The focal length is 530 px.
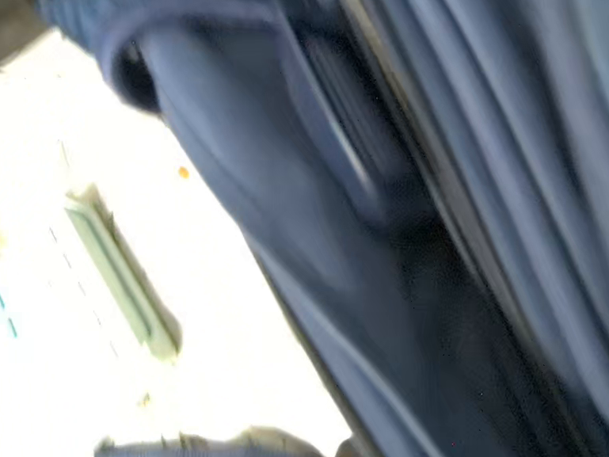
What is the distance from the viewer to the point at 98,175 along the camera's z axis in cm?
23.6

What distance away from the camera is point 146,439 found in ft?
0.678

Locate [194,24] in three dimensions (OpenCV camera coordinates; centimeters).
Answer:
(-1.9, -3.4, 9.4)

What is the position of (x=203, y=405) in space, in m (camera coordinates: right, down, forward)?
(-0.032, 0.055, 0.197)

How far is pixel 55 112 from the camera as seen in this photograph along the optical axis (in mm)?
255

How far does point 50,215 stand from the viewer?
22.5 cm

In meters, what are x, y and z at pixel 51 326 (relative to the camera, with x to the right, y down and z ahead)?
(-0.091, 0.032, 0.220)

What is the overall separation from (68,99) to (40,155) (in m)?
0.026

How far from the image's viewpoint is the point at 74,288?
21.2 cm

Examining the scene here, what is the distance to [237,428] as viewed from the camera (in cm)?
18.9

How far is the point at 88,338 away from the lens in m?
0.209

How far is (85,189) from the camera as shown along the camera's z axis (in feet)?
0.783

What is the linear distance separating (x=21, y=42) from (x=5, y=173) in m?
0.172

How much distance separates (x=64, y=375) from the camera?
8.60 inches
